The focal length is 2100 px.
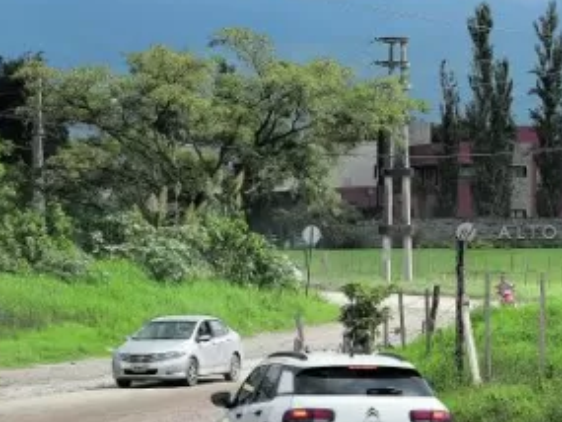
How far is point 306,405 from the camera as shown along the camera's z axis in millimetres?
20344

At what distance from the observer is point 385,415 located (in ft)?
66.5

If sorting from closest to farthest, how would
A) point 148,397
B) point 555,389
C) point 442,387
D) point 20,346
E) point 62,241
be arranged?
point 555,389, point 442,387, point 148,397, point 20,346, point 62,241

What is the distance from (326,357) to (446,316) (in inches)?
1964

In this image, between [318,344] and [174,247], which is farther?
[174,247]

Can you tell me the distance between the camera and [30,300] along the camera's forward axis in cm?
6361

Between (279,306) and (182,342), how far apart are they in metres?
31.0

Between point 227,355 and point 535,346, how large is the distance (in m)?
14.2

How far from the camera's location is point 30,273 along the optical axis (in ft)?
225

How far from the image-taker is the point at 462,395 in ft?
90.8

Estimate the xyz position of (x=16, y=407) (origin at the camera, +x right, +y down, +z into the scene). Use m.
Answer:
(-5.37, 3.99, 42.77)

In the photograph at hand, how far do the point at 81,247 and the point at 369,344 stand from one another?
32.1m

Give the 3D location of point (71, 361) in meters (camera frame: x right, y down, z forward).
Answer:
(-5.76, 4.15, 57.91)

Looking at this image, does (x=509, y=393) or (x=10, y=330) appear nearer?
(x=509, y=393)

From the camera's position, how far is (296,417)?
798 inches

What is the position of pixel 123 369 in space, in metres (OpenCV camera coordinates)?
(-3.57, 3.59, 47.59)

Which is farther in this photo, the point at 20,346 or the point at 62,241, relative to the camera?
the point at 62,241

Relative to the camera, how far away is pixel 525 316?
46695mm

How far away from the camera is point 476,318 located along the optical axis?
1858 inches

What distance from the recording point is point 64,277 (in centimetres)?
6956

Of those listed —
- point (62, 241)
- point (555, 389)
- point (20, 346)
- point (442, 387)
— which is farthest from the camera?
point (62, 241)

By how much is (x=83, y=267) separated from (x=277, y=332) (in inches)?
303

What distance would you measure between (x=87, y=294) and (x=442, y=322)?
11521 millimetres
